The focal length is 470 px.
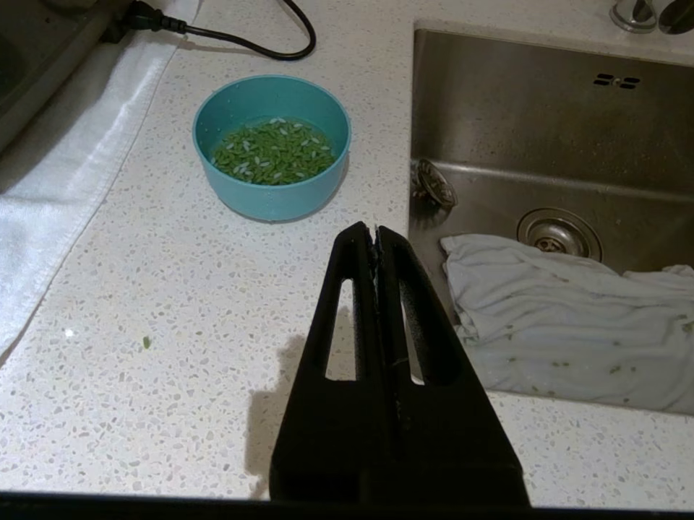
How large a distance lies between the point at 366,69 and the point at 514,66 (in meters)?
0.174

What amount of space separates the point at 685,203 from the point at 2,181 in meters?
0.751

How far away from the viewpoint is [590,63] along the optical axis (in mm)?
485

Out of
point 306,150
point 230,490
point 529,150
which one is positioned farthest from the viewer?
point 529,150

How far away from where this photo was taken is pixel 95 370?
27.4 centimetres

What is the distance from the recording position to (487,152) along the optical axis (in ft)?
1.921

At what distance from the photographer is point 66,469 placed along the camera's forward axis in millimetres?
242

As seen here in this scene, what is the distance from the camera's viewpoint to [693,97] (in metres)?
0.506

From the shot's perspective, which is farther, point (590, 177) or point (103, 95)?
point (590, 177)

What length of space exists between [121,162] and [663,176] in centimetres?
62.1

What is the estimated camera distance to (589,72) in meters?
0.492

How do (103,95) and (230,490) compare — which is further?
(103,95)

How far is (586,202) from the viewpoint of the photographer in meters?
0.608

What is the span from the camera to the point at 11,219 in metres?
0.312

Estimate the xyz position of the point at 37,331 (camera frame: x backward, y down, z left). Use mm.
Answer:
(-283, 45, 195)

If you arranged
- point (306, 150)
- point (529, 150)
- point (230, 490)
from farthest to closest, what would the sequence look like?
point (529, 150), point (306, 150), point (230, 490)

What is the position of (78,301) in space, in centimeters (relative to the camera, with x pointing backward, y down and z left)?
(-29.9, 2.7, 17.8)

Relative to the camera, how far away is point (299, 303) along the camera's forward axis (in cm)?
31.2

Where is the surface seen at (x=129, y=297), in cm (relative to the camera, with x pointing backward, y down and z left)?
(-30.3, 2.5, 14.5)

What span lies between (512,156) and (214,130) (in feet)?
1.299

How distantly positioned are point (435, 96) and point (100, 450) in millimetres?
467

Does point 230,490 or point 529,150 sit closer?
point 230,490

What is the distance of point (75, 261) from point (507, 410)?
0.302 metres
